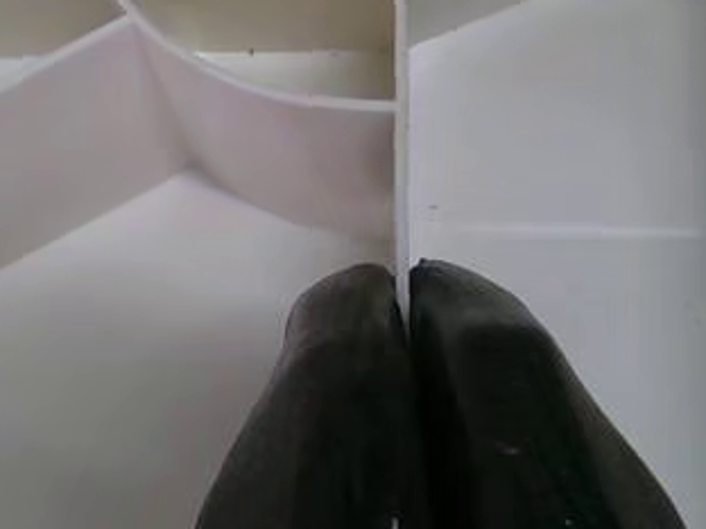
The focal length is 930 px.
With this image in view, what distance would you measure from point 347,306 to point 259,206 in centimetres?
6.2

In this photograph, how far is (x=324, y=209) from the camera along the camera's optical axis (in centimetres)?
13.3

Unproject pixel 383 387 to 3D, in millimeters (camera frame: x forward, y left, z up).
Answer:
(69, -2, -9)

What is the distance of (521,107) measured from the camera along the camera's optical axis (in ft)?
0.447

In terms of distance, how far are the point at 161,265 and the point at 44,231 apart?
0.062 ft

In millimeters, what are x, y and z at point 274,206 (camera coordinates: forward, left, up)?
(138, 12, 9)

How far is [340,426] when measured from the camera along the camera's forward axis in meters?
0.064

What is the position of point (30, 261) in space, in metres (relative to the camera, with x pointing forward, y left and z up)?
(0.148, 0.053, 0.001)

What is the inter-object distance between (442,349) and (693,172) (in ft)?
0.238

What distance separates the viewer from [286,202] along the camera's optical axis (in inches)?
5.33

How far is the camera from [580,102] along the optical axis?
0.444 ft

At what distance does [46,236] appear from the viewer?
0.469 feet

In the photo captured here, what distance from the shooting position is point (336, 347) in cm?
7.3

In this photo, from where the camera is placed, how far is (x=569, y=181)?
0.430 ft

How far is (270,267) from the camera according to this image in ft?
0.459

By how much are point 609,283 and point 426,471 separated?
6.9 centimetres

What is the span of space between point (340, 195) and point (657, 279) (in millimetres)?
46
